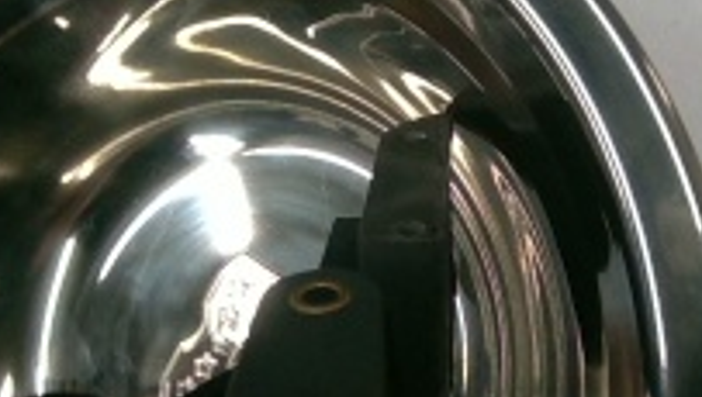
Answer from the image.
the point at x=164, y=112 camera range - 120 millimeters
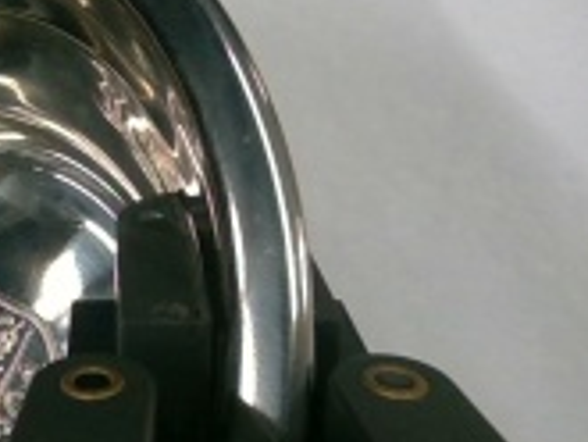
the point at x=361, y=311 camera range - 135 millimeters
